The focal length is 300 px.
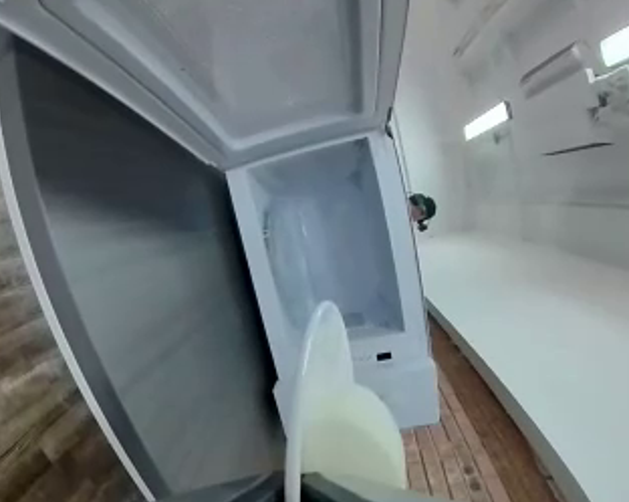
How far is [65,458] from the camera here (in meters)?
0.608

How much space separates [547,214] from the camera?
3.006m

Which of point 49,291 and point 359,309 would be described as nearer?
point 49,291

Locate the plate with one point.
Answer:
(311, 438)

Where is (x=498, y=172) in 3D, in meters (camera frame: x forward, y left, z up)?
(3.934, -2.481, 1.148)

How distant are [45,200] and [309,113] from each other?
0.969 feet

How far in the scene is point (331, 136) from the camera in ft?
1.375

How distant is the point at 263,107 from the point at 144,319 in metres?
0.258

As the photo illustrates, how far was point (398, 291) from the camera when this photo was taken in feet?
1.420

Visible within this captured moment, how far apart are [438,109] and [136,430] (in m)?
5.758

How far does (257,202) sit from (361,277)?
0.327 metres

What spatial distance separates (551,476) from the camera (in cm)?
63.4

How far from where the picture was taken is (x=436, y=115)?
491.3 centimetres

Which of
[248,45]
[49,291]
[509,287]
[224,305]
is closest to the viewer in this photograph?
[49,291]

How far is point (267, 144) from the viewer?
0.401 meters

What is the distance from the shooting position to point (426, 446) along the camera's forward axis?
940 mm

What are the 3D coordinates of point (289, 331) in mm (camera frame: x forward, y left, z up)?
(465, 39, -126)

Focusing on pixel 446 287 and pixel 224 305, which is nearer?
pixel 224 305
